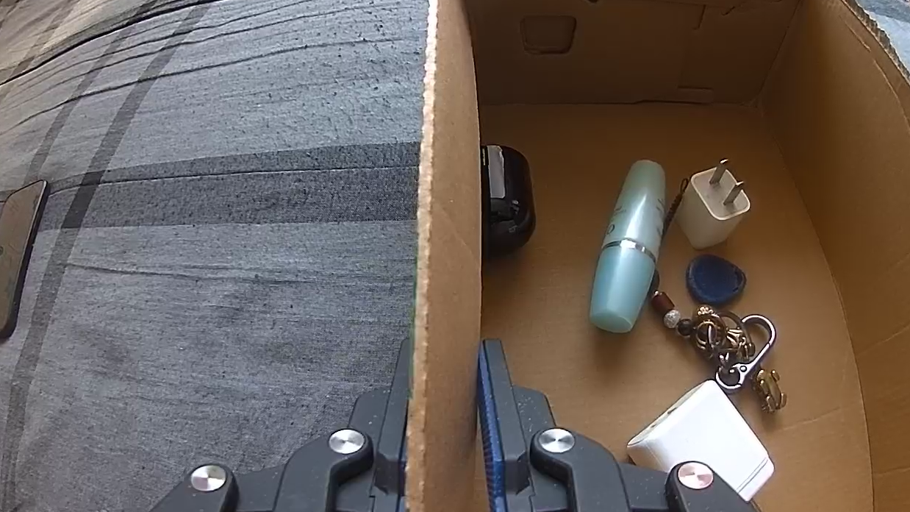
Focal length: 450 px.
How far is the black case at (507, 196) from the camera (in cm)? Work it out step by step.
Real size ≈ 4.8 cm
Opposite edges: (507, 147), (509, 253)
Size in the image = √((509 − 507)² + (253 − 147)²) = 106 px
Distance = focal length × real size ÷ size in the image = 450 × 4.8 ÷ 106 = 20.4 cm
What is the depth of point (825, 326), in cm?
17.1
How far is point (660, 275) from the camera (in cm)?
19.8
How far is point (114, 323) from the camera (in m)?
0.21
